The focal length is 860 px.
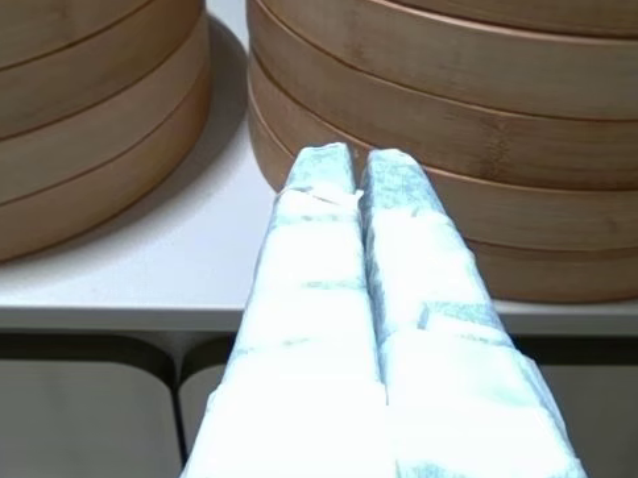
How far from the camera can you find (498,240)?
1.203 ft

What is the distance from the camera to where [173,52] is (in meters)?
0.391

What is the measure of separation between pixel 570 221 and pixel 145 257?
188 mm

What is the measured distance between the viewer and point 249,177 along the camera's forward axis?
429 millimetres

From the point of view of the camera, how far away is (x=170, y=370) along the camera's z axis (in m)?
0.411

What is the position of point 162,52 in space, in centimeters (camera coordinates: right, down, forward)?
(-7.1, -8.5, 38.4)

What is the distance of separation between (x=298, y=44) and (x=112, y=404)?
0.649 feet

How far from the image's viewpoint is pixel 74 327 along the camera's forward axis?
38.1 cm

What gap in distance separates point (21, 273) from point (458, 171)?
0.661 ft

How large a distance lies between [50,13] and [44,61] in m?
0.020

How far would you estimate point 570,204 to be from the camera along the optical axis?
0.350m

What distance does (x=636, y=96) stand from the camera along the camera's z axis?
12.31 inches

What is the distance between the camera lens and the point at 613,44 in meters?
0.297

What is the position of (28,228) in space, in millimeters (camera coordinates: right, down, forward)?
(-133, -5, 384)

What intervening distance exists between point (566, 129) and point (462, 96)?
0.041 meters

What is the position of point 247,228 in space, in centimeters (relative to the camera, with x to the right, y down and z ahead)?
(-3.5, -0.5, 40.7)

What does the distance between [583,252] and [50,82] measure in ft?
0.762

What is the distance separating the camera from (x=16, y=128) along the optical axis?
347 millimetres
